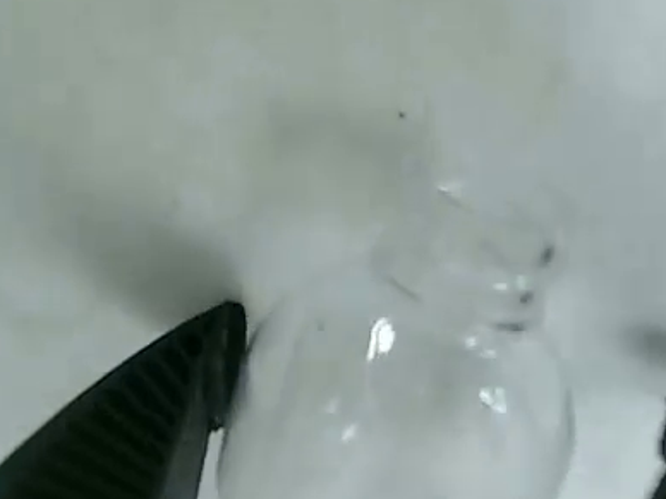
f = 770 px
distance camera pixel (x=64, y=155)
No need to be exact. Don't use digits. One hundred eighteen millimetres.
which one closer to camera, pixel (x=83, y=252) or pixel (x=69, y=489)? Pixel (x=69, y=489).
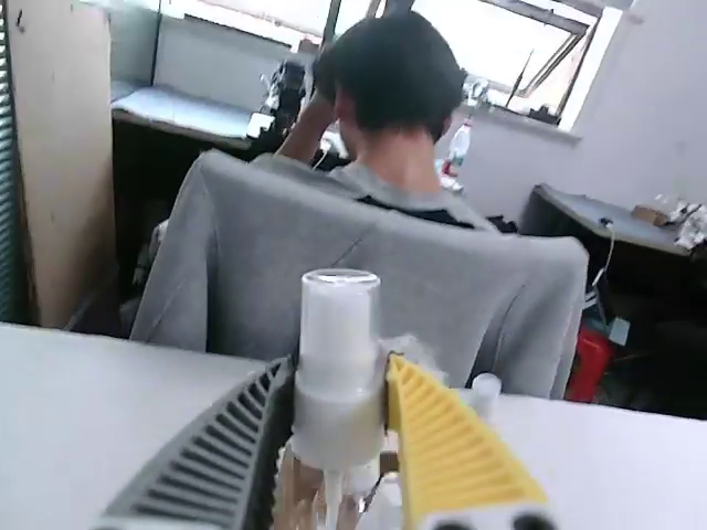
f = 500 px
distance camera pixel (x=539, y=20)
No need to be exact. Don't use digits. Two thousand three hundred sixty millimetres.
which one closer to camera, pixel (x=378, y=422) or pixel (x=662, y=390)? Pixel (x=378, y=422).
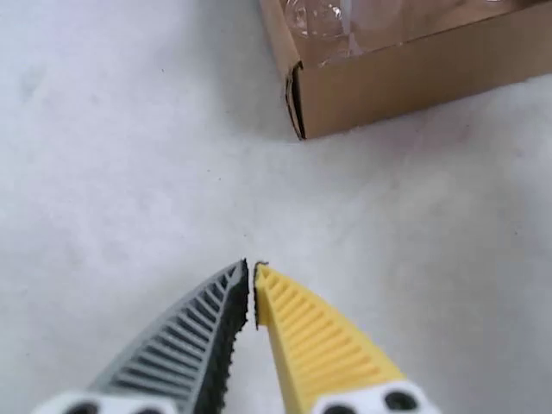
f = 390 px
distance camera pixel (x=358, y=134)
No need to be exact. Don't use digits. One hundred eighty-six millimetres.
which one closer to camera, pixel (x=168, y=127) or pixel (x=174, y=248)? Pixel (x=174, y=248).
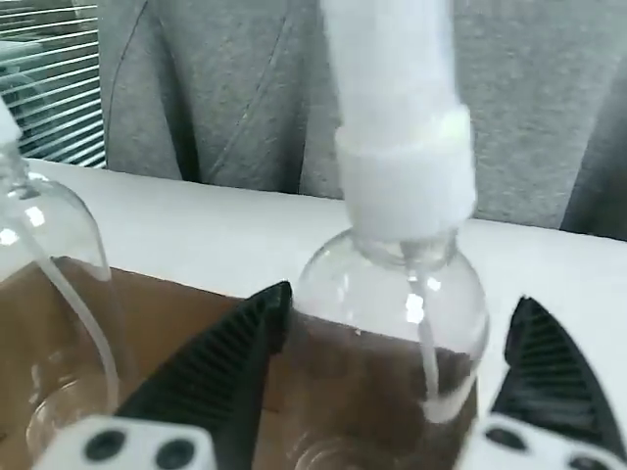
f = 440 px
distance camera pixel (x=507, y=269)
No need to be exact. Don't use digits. Two hundred forty-seven millimetres.
